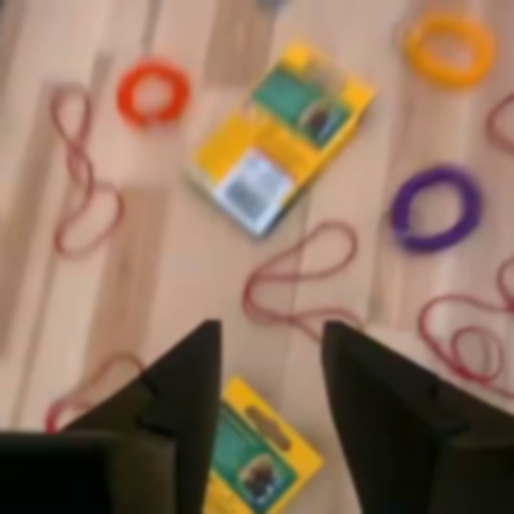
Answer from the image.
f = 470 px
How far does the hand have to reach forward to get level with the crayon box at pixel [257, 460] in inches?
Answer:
4.4 inches
